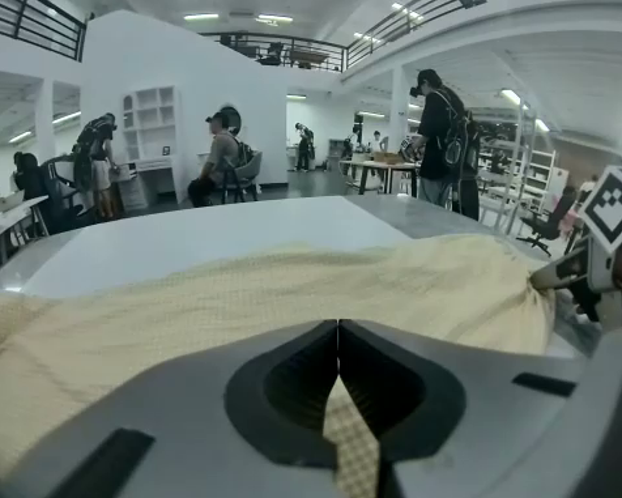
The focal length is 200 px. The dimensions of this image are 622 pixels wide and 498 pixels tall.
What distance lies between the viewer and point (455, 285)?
0.649ft

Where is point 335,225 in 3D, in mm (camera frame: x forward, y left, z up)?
(387, -48, 46)

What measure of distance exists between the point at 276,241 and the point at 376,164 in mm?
1451

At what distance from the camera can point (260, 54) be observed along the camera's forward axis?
3.43 metres

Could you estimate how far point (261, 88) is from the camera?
2800 millimetres

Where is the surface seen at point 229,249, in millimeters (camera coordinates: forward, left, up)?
(309, 130, -2)

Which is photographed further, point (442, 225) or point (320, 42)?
point (320, 42)

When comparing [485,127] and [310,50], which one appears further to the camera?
[310,50]

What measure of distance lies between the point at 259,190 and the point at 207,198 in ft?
4.86

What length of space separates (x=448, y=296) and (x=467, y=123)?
1.40 metres

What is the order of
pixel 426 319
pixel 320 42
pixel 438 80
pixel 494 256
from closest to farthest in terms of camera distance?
pixel 426 319 < pixel 494 256 < pixel 438 80 < pixel 320 42

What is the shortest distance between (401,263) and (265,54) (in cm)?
592.7

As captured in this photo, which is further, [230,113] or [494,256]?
[230,113]

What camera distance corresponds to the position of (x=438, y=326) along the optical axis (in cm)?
16.2

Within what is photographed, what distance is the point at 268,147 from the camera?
337.1 centimetres

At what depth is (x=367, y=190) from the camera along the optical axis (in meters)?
1.95

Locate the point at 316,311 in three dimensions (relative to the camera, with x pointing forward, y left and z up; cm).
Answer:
(18.7, -0.5, -6.0)

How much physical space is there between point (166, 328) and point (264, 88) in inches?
157.35

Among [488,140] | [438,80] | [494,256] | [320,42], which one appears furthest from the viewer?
[320,42]

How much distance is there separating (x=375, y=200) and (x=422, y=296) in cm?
40.0

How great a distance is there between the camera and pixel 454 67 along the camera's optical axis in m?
1.88

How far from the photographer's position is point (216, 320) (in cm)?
18.0

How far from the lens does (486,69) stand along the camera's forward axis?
5.214 feet
